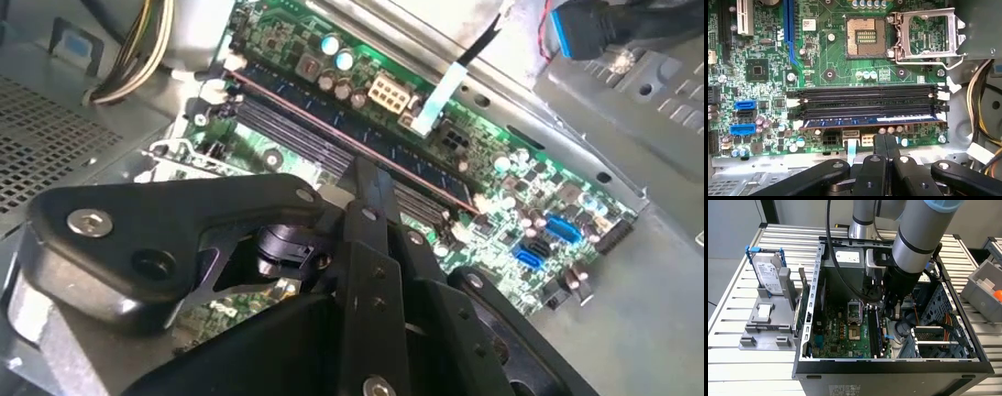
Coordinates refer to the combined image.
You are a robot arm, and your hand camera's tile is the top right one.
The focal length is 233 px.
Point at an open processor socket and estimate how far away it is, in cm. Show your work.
Position in the image: (866, 37)
Endpoints: (865, 17), (865, 57)
Size in pixels = 57 - 17 = 40 px
Actual size ≈ 4.1 cm
Depth = focal length * actual size / size in pixels = 233 * 4.1 / 40 = 23.9 cm
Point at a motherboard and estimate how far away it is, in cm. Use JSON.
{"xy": [827, 39], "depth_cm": 23.7}
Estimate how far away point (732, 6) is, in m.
0.22
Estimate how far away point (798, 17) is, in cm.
23.4
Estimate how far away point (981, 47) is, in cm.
20.0
